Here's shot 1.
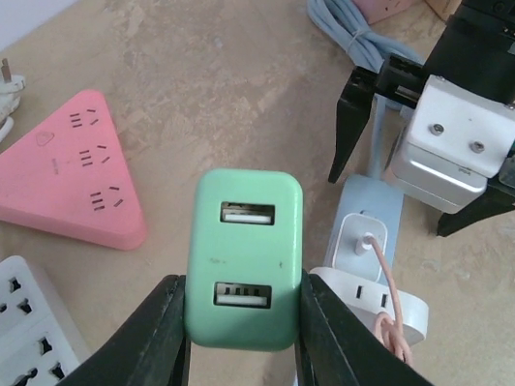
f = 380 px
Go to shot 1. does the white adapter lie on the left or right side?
Left
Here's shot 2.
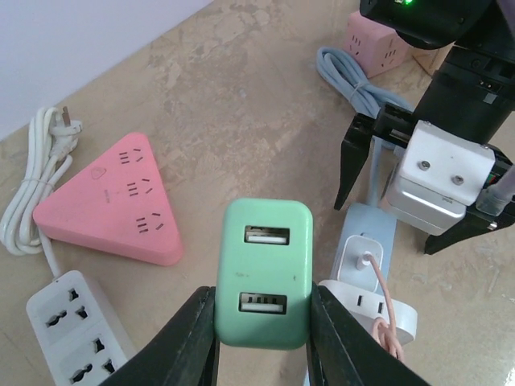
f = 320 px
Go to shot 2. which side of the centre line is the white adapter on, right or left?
Left
